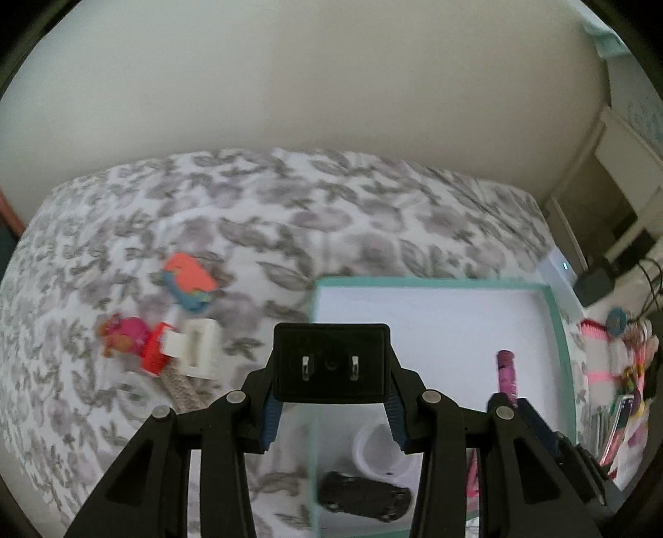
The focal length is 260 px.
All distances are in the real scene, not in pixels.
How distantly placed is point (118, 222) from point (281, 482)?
16.23 inches

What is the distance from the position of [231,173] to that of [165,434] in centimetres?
36.3

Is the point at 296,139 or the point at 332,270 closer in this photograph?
the point at 332,270

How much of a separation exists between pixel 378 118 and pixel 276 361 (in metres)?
0.400

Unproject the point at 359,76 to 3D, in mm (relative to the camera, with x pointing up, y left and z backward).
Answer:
(308, -42, -283)

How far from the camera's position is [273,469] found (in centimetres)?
16.9

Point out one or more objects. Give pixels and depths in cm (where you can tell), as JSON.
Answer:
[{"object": "black plug", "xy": [332, 364], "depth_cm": 8.5}, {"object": "grey-floral white bedspread", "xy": [290, 207], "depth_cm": 30.0}, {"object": "shallow box", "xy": [557, 331]}]

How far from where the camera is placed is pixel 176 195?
31.2 cm

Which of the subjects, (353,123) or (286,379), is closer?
(286,379)

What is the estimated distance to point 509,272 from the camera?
10.68 inches

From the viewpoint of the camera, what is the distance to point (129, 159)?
1.244 ft

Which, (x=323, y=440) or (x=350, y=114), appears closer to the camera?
(x=323, y=440)

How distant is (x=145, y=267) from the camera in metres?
0.251

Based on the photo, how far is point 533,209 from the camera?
345mm

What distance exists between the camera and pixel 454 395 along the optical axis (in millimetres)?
201

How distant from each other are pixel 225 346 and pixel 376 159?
1.105 feet

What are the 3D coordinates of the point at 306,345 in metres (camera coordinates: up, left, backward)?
(-0.022, 0.008, -0.087)

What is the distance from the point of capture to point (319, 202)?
30.6cm
